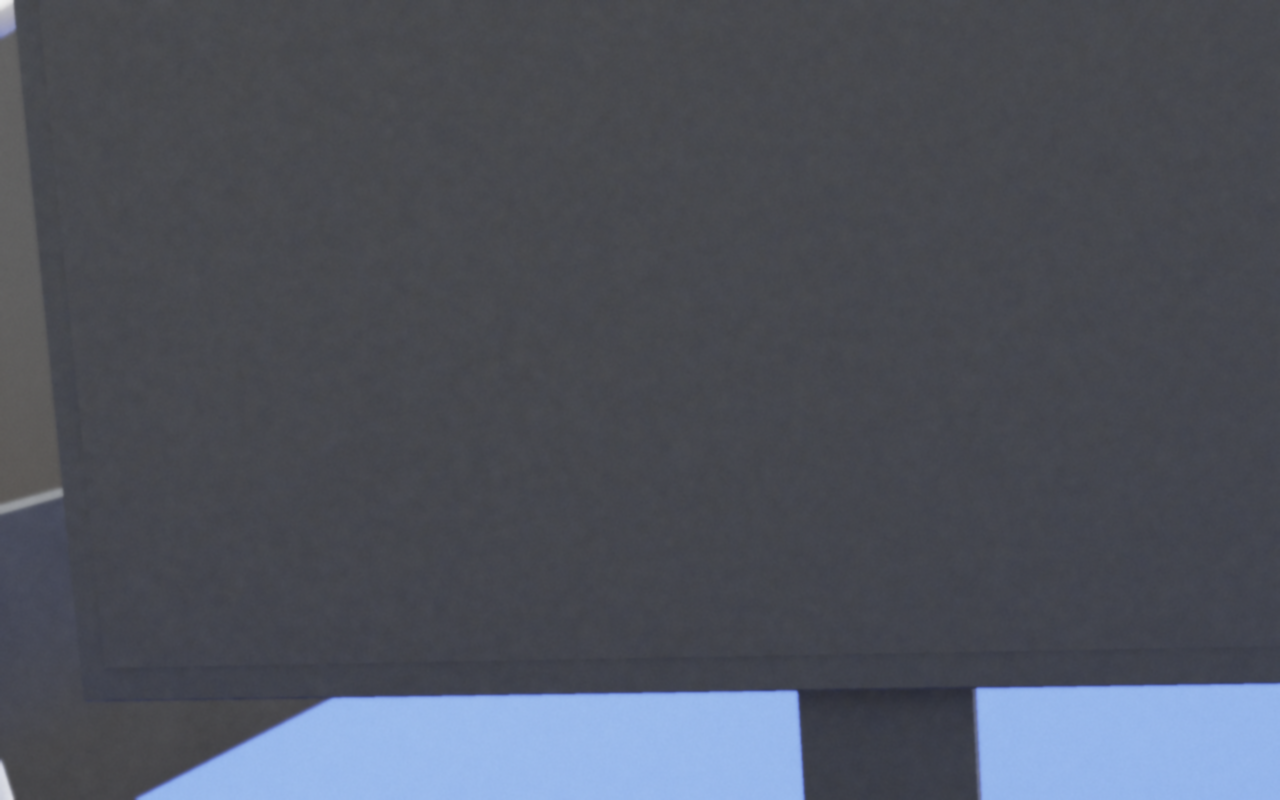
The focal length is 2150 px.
How far from the camera would you say point (794, 678) is? 66.9 centimetres
Along the viewing direction, how far away is point (1022, 691)? 113.0 centimetres
From the camera's point of view, is point (1084, 203) more than 120 centimetres away? (Y/N) N
Point (792, 796) closer than 200 centimetres to the lens? (Y/N) Y
